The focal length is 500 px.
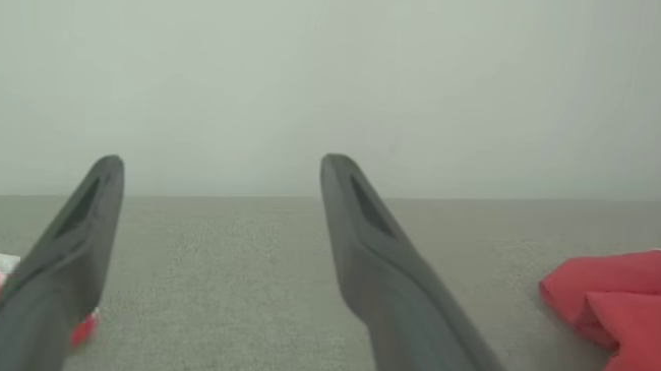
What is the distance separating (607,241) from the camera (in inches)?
19.61

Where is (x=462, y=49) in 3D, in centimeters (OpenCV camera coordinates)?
(15.4, -16.3, 62.5)

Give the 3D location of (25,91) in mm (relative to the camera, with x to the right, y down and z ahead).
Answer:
(-342, -103, 503)

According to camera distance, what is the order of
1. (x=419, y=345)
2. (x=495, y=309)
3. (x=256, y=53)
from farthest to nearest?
(x=256, y=53)
(x=495, y=309)
(x=419, y=345)

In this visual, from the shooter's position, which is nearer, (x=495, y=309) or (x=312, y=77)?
(x=495, y=309)

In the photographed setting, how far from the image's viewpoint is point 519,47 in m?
0.643

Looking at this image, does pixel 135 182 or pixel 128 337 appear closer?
pixel 128 337

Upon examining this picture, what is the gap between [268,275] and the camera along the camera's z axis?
365 mm

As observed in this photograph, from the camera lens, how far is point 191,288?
33.9cm

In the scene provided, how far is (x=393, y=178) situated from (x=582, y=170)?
260mm

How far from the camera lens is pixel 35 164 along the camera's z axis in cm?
54.3

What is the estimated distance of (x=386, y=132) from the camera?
0.648 meters

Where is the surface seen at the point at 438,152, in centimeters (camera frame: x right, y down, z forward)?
(13.4, -4.3, 68.1)

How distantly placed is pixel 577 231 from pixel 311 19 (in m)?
0.328

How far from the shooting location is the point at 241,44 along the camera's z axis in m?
0.548

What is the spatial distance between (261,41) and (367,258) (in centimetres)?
50.4

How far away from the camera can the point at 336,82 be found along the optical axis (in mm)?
601

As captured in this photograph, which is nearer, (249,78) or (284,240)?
(284,240)

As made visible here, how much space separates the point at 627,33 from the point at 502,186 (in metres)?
0.238

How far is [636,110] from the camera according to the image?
2.390 feet

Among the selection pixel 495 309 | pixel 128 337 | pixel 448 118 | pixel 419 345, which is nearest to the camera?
pixel 419 345

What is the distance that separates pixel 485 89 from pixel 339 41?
19.8 centimetres

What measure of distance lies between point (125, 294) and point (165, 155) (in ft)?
0.944
